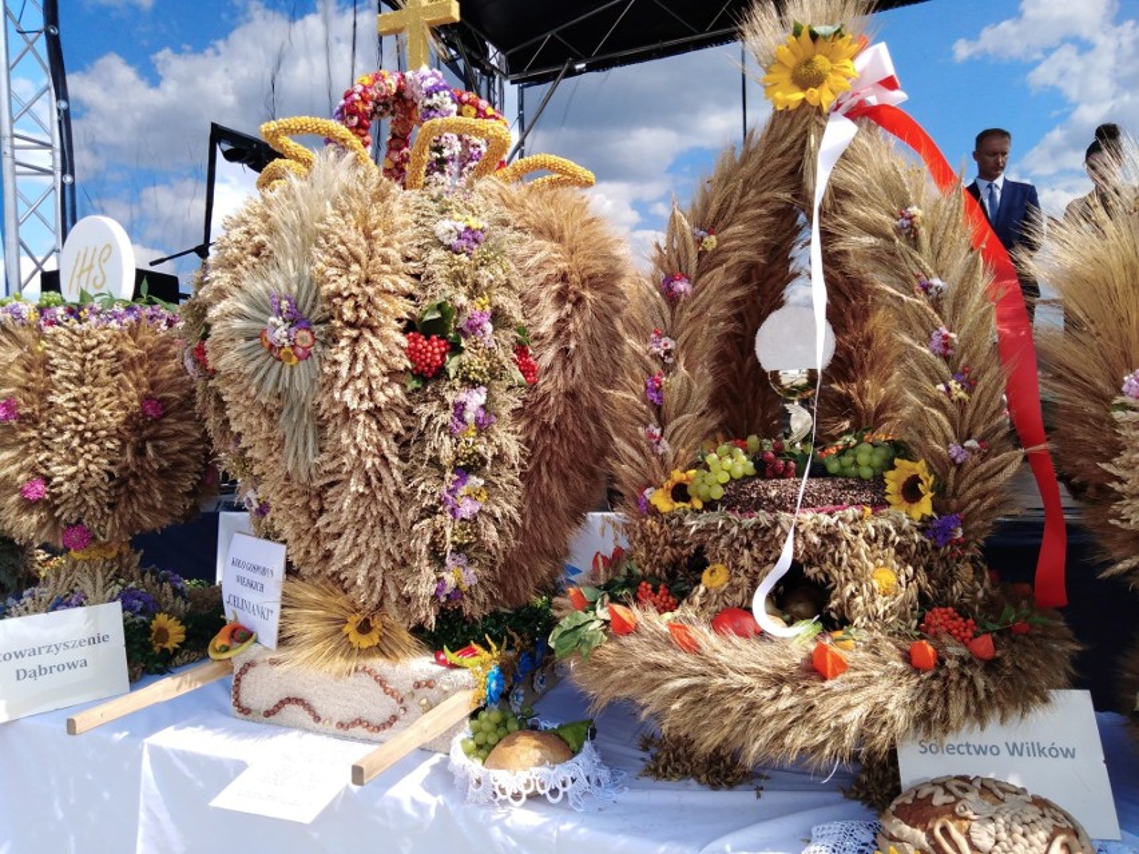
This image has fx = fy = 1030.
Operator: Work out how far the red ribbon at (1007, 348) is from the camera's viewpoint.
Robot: Estimated at 1.53 m.
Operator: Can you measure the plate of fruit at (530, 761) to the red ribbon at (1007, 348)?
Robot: 0.95 m
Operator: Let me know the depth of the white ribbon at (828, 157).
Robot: Roughly 1.53 m.
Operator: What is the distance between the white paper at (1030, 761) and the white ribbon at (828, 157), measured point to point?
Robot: Roughly 0.90 m.
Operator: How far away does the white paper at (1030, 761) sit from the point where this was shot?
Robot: The camera is 1.40 m from the white paper at (1030, 761).
